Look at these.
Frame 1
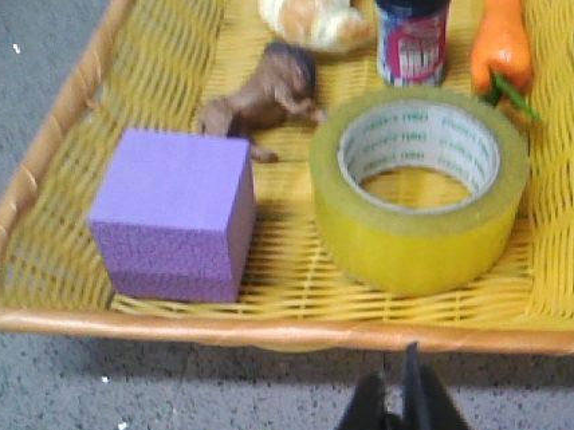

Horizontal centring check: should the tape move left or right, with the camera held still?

left

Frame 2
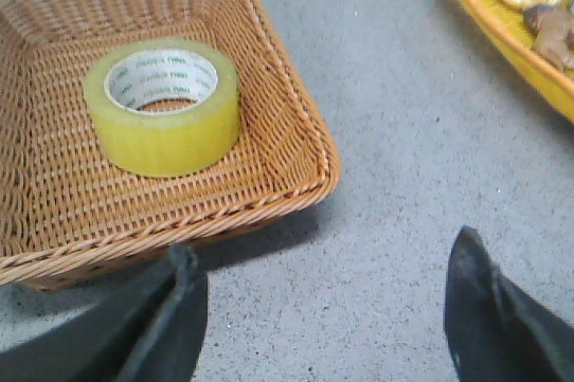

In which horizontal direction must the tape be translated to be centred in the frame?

right

